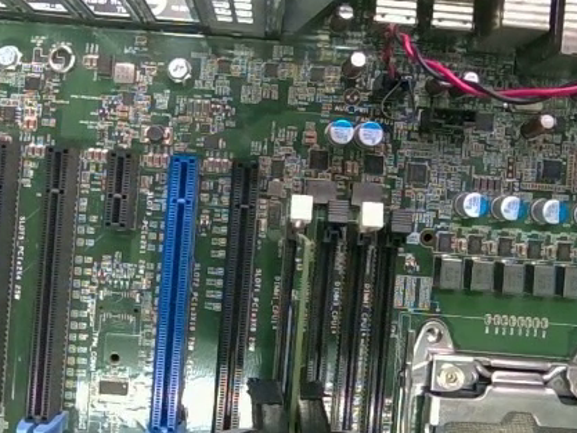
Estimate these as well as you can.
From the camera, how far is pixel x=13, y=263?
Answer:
182 millimeters.
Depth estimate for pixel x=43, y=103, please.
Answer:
181 millimeters.
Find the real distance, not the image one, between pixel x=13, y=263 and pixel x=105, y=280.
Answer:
32 millimeters.
